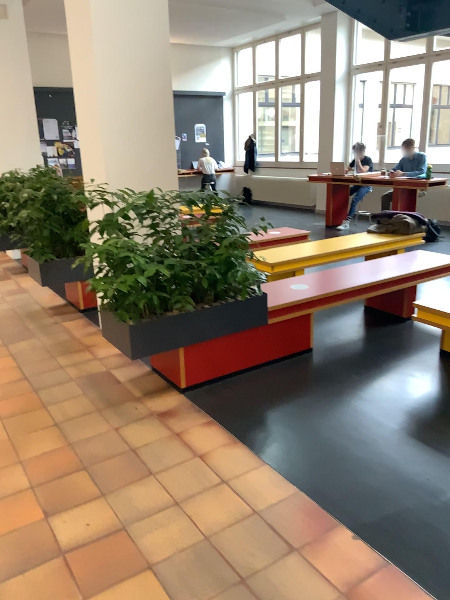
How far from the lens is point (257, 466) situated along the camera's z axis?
2.41m

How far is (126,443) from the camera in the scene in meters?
2.62

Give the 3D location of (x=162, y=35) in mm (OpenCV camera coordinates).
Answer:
(-445, -1847, 3574)

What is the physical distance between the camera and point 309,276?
13.1 feet

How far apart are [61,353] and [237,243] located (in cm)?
164

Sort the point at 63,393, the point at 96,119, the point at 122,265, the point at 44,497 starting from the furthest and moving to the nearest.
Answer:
1. the point at 96,119
2. the point at 63,393
3. the point at 122,265
4. the point at 44,497

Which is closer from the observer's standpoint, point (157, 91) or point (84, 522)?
point (84, 522)

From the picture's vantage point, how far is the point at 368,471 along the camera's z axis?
2.36 m

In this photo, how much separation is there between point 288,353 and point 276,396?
60cm

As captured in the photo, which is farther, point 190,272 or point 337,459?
point 190,272

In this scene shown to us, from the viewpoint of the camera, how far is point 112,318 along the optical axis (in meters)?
2.92

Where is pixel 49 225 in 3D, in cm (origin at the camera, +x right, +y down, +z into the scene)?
(-157, -62, 450)

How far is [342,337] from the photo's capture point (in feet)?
12.9

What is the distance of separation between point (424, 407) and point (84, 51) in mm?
3226

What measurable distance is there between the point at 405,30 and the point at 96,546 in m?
3.41

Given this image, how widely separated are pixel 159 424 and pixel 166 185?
6.28 ft

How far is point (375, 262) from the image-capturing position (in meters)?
4.52

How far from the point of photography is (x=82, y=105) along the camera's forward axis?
363 cm

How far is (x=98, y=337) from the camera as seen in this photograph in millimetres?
3975

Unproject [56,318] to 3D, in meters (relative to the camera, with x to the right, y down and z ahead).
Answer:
(-1.50, 0.23, 4.48)

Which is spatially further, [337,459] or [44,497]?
[337,459]

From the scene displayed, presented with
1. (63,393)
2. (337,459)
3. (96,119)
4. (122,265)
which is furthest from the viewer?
(96,119)

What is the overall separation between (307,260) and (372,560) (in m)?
3.00
